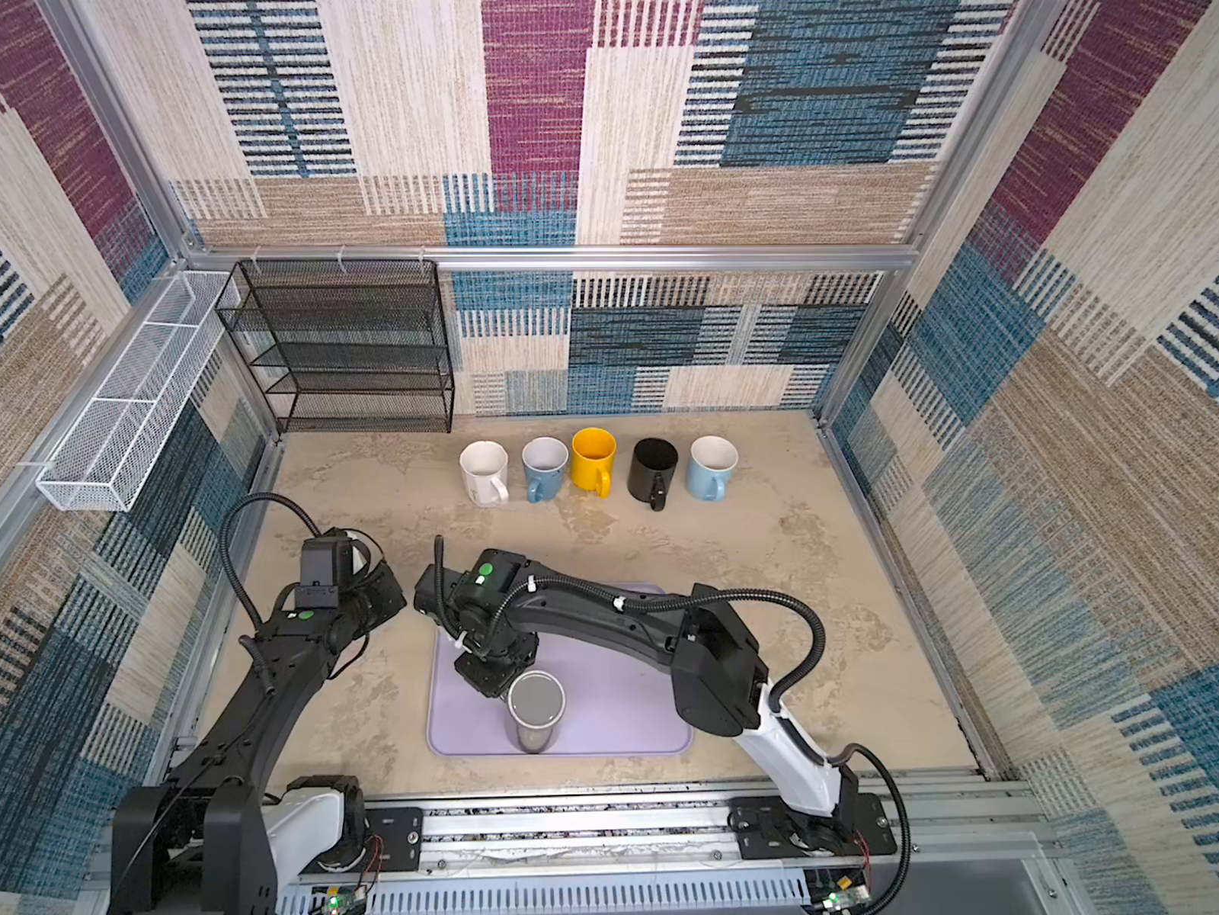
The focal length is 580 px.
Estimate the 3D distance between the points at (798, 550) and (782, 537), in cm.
3.3
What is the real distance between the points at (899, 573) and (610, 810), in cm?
67.6
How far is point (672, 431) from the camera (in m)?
1.211
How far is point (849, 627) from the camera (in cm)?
93.4
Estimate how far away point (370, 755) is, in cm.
82.3
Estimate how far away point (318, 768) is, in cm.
81.5
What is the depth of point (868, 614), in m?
0.948
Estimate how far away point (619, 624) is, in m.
0.547
